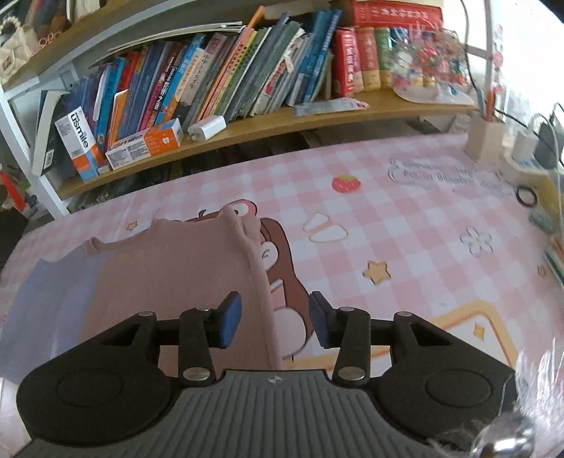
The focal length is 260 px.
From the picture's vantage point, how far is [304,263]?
24.9cm

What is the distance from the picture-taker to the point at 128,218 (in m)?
0.366

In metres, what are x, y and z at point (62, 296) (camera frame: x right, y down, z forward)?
(-0.271, 0.078, 0.250)

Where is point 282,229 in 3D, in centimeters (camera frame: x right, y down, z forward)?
(0.9, -0.6, 28.6)

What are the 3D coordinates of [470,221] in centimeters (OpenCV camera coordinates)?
(22.4, -1.6, 24.2)

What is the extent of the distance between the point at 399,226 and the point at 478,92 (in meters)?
0.242

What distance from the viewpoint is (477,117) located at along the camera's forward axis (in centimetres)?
28.2

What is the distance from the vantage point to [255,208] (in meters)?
0.322

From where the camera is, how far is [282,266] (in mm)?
252

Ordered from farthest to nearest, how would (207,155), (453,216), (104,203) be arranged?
(207,155)
(104,203)
(453,216)

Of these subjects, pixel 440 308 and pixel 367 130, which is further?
pixel 367 130

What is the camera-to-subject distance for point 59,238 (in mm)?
381

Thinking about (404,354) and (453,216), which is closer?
(404,354)

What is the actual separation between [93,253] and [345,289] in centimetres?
31.3

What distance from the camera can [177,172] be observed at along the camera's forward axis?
55.3 cm

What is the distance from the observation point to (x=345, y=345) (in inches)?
2.74

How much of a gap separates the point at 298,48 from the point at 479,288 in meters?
0.437

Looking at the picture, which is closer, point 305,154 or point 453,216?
point 453,216

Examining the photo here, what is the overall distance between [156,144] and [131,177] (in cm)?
18.7

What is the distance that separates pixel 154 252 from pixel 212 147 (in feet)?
0.729

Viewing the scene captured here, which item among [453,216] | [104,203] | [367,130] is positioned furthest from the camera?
[367,130]

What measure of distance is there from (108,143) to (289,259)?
0.432 m

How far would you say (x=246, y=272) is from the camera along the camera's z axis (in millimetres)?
234
